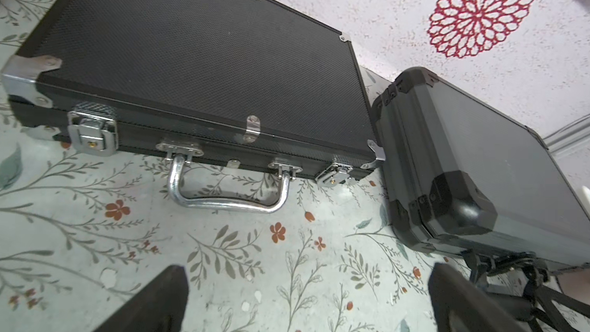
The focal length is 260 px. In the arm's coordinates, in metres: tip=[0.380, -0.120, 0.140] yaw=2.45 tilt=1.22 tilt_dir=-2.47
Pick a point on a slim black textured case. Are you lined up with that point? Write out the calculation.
Slim black textured case: at (191, 55)
Where the gripper would land if it went straight down: (223, 319)
Gap right in the image ~ -0.077 m
Gap up in the image ~ 0.167 m
Image right, in the arm's axes = (cos(yaw), sin(yaw)) = (cos(2.45), sin(2.45)) = (-0.770, 0.638)
Image up, in the arm's axes = (-sin(yaw), cos(yaw)) = (-0.638, -0.770)
Move = gap right * image right + gap up * image up = -0.077 * (-0.770, 0.638) + 0.167 * (-0.638, -0.770) = (-0.047, -0.178) m
Target = tip + move = (0.380, -0.120) + (-0.047, -0.178) = (0.333, -0.298) m
Distance to move = sqrt((-0.047)**2 + (-0.178)**2) = 0.184 m
Lined up (within 0.02 m)? 0.184 >= 0.02, so no
